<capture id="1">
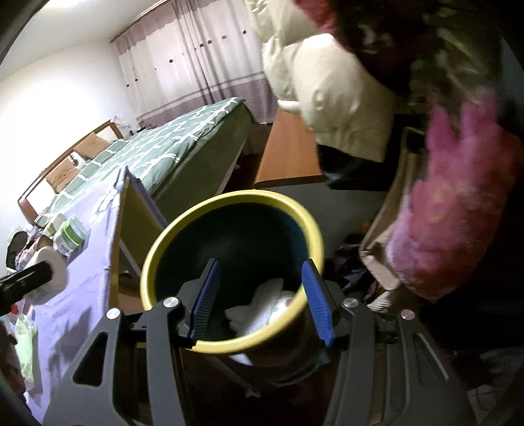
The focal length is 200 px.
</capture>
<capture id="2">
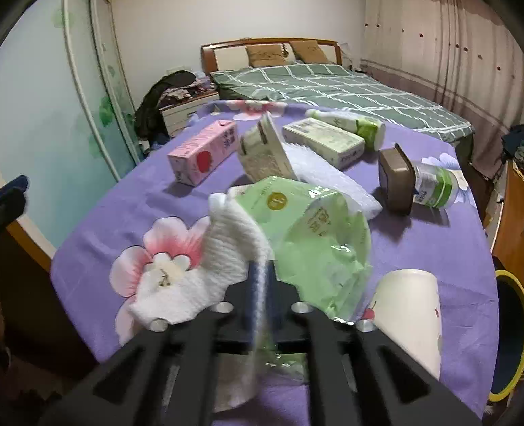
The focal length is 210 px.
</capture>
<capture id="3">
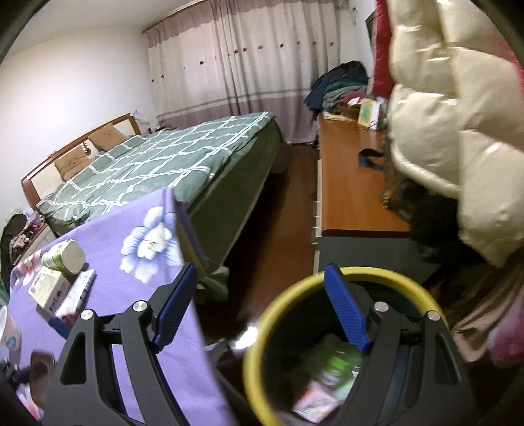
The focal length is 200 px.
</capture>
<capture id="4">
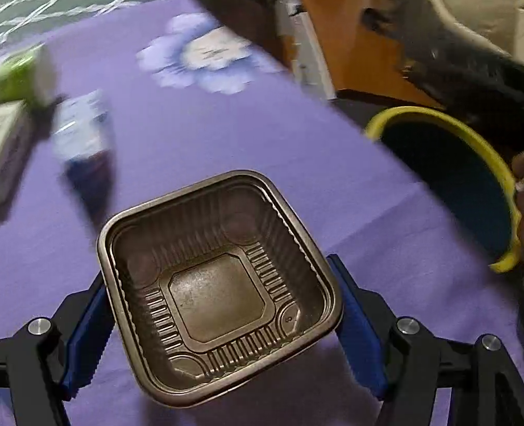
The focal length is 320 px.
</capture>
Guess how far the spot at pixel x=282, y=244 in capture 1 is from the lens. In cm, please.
31 centimeters

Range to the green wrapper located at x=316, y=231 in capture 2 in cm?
15 centimeters

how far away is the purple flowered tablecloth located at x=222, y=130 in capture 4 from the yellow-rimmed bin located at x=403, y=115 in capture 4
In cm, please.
25 centimeters

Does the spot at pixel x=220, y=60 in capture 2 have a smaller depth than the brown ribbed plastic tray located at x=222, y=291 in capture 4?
No

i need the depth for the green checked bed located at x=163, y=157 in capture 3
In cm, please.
125 centimeters

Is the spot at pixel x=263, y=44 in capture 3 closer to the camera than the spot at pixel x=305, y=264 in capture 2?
No

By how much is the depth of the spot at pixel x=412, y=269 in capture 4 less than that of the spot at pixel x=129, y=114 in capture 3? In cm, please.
209 centimeters

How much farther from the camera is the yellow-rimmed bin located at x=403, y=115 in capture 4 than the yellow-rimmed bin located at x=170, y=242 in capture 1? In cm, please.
7 centimeters

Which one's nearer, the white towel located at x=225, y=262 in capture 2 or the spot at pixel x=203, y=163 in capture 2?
The white towel located at x=225, y=262 in capture 2

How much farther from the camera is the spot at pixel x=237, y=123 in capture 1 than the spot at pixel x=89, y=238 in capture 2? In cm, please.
143 centimeters

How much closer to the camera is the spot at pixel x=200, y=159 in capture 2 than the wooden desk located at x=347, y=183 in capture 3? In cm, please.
37 centimeters

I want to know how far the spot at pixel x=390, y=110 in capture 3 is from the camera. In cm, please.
24 centimeters

